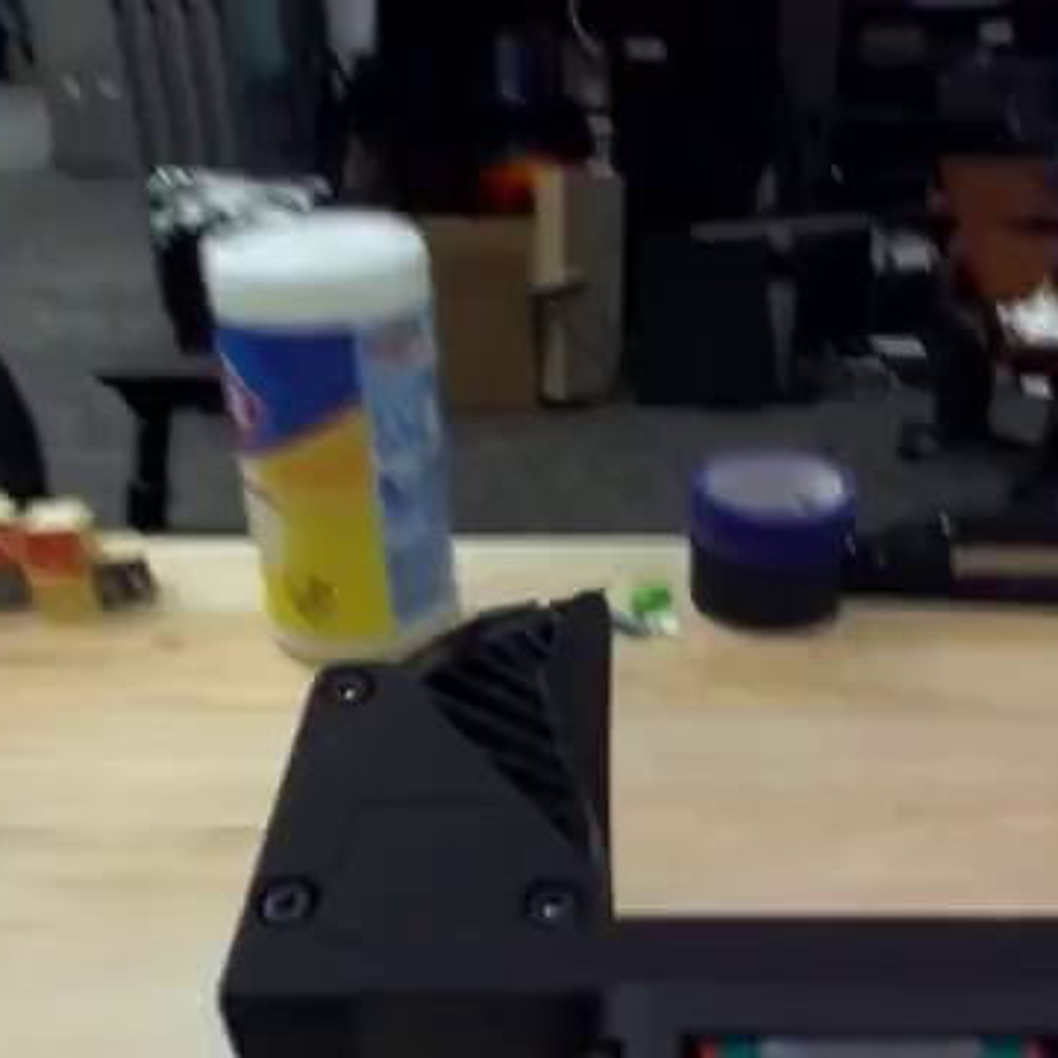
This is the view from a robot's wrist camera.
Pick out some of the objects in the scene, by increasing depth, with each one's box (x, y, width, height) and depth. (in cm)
- disinfecting wipes canister: [203, 209, 255, 452], 50.3 cm
- wooden toy block: [24, 500, 73, 79], 61.0 cm
- wooden toy block: [29, 573, 74, 47], 62.8 cm
- wooden toy block: [94, 555, 62, 56], 63.5 cm
- small green object: [629, 582, 44, 35], 64.7 cm
- cardboard box: [417, 217, 121, 194], 309.4 cm

